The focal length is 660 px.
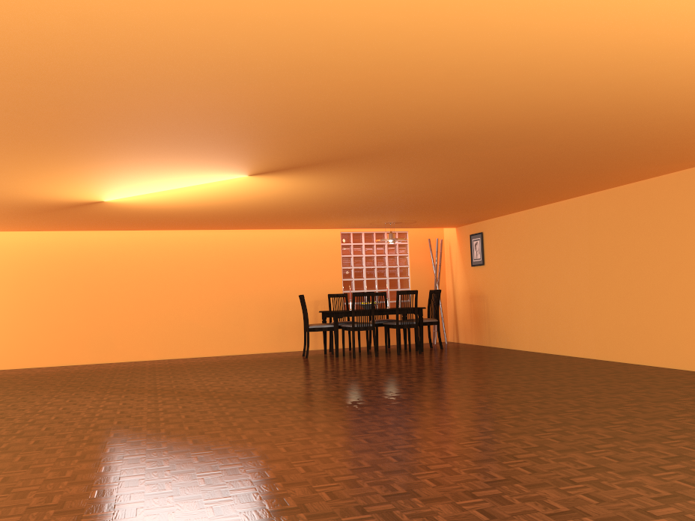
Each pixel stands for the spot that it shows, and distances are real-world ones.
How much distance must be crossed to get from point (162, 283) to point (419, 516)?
7.41 m

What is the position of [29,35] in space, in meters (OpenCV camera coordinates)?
(-1.13, -0.80, 2.38)

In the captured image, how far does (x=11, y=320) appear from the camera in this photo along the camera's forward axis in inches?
335

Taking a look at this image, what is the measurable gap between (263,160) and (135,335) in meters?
5.15

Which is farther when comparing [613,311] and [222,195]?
[613,311]

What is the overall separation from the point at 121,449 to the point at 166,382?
9.80 feet

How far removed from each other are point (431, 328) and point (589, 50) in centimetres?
767

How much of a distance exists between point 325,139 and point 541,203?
4.15 metres

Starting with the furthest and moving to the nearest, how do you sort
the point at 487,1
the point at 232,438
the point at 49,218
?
the point at 49,218, the point at 232,438, the point at 487,1

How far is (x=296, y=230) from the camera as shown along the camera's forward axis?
9641 millimetres

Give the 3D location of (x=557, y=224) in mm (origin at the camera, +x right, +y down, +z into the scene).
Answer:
(2355, -399, 7422)

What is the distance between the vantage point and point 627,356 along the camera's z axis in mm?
6370

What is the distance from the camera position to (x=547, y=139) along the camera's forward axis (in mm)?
4314

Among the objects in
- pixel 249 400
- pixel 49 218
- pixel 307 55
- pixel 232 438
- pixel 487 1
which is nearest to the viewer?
pixel 487 1

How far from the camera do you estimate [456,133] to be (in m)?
4.06

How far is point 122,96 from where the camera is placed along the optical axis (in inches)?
122

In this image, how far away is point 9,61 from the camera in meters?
2.62

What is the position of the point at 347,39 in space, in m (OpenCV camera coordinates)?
(0.00, -0.84, 2.52)

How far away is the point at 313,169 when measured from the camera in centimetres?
502

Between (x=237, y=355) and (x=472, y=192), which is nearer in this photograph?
(x=472, y=192)

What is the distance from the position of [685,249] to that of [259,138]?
3.85 m

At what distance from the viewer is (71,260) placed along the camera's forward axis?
28.8ft

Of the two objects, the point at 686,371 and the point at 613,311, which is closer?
the point at 686,371
